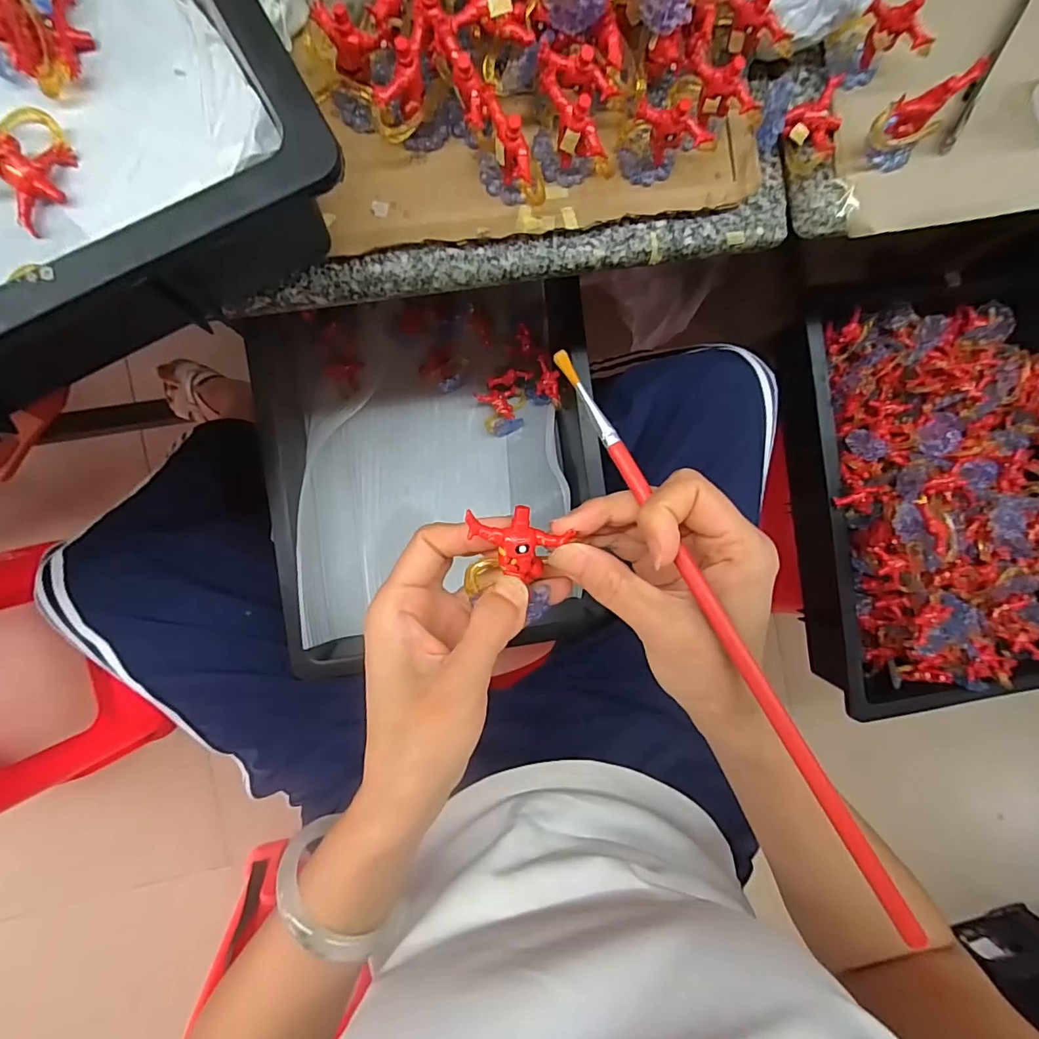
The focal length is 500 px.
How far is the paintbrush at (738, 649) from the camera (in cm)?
20.7
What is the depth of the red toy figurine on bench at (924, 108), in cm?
31.3
